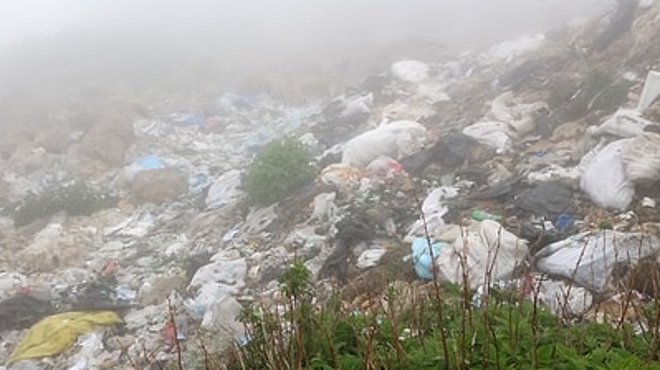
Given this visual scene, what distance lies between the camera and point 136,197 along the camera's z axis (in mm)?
7454

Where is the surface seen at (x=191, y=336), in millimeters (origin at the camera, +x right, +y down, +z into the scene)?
(-873, 951, 4238)

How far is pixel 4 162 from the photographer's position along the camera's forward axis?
903 centimetres

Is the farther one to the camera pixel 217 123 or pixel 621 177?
pixel 217 123

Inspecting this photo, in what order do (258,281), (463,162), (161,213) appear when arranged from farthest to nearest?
(161,213) → (463,162) → (258,281)

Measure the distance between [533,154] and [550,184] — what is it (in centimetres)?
90

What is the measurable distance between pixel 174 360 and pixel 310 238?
1710 millimetres

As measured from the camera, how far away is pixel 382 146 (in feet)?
20.3

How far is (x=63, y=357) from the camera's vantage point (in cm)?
434

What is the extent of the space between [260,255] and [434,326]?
3423 mm

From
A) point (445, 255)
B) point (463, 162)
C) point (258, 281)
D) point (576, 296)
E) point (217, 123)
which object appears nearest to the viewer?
point (576, 296)

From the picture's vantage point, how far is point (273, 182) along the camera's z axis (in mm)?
5990

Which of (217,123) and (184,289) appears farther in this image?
(217,123)

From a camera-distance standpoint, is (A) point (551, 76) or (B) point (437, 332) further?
(A) point (551, 76)

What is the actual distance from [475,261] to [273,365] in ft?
7.74

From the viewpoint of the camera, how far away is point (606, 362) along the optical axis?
1.29 metres

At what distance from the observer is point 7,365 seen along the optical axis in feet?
14.4

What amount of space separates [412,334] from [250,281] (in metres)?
3.08

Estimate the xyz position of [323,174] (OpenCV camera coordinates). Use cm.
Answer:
(-6, -9, 598)

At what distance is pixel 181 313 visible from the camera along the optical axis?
15.0 ft

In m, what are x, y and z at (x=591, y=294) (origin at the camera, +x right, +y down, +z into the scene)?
(1.22, 0.51, 3.17)

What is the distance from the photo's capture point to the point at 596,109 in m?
5.84

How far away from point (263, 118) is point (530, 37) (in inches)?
164
